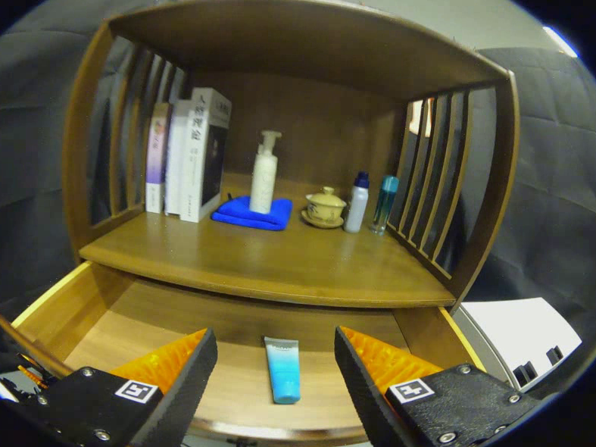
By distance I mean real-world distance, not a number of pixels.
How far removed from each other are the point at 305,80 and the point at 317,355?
61.3 centimetres

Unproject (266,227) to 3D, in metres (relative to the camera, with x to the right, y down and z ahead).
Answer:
(-0.055, 0.008, 0.437)

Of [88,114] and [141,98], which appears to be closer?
[88,114]

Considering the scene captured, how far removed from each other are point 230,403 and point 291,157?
546mm

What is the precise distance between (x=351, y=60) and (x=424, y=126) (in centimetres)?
21.8

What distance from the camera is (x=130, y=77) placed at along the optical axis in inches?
9.84

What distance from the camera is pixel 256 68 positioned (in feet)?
1.434

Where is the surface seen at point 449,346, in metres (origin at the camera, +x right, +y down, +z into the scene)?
(0.203, 0.179, 0.239)

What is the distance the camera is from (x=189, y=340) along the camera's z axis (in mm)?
116

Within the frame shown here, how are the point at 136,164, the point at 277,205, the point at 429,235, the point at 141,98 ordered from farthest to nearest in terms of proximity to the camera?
1. the point at 277,205
2. the point at 429,235
3. the point at 136,164
4. the point at 141,98

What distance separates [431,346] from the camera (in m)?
0.272

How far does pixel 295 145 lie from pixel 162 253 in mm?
398

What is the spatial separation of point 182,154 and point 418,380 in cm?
44.1

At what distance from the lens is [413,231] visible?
0.463 m

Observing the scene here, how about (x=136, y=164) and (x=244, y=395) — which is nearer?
(x=244, y=395)

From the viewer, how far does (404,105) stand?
1.675ft

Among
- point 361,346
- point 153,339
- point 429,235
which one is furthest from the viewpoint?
point 429,235

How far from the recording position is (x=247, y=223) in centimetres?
43.4

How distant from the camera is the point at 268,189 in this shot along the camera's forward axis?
47.4cm

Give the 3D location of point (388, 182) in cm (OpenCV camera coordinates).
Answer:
(19.1, -9.9, 48.9)

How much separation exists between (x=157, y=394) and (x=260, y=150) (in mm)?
465

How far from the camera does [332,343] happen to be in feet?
1.050

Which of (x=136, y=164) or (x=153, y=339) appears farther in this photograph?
(x=136, y=164)
